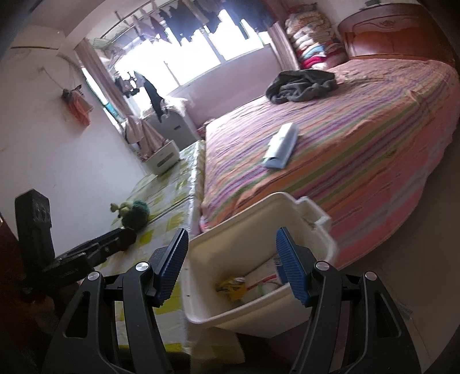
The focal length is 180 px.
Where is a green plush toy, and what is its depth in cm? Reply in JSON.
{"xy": [135, 213], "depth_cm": 48.2}
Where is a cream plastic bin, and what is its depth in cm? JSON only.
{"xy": [247, 219], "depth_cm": 30.7}
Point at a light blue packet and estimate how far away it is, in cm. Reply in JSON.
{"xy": [280, 146], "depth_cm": 35.8}
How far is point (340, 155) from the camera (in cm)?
31.8
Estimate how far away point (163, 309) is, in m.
0.216
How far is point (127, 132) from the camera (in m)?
1.570
